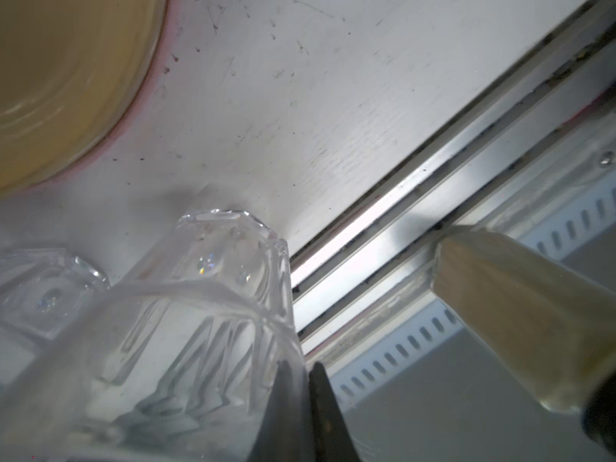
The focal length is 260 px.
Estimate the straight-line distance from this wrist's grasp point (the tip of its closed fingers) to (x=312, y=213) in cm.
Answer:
8.7

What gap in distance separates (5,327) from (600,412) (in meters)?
0.290

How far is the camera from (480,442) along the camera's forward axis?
26.9 centimetres

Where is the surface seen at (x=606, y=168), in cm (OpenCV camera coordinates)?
(19.1, -3.7, 17.2)

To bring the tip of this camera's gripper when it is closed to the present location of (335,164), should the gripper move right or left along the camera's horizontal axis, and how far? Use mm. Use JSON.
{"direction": "right", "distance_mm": 19}

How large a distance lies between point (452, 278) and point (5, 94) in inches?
8.91

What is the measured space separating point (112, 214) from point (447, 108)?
195mm

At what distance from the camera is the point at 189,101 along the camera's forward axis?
0.413 feet

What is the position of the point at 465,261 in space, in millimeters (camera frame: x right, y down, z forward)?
(88, 16, 150)

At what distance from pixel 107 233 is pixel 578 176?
0.956 ft

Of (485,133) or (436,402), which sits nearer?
(485,133)

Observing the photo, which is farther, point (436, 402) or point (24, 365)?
point (436, 402)

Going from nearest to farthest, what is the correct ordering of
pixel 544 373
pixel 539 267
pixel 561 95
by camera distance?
pixel 544 373 → pixel 539 267 → pixel 561 95

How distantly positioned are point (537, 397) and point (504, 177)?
116 millimetres

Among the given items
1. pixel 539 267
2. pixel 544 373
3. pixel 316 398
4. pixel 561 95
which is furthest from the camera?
pixel 561 95

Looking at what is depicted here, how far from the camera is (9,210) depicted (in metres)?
0.131

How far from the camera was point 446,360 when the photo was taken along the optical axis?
22.0cm

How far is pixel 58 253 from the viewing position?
0.469ft

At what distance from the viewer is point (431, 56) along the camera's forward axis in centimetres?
13.6

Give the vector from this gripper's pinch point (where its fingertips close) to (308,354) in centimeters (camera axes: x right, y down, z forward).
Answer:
(0.4, 3.8, 10.3)

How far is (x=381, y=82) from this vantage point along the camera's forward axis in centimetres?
13.7

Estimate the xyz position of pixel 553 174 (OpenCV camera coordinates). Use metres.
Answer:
(0.156, -0.034, 0.170)

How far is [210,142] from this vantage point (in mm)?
134

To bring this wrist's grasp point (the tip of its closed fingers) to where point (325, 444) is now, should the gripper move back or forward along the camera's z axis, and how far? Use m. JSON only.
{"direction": "back", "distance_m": 0.033}

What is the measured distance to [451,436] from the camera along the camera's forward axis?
0.848 ft

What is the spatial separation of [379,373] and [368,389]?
17 mm

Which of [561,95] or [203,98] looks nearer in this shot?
[203,98]
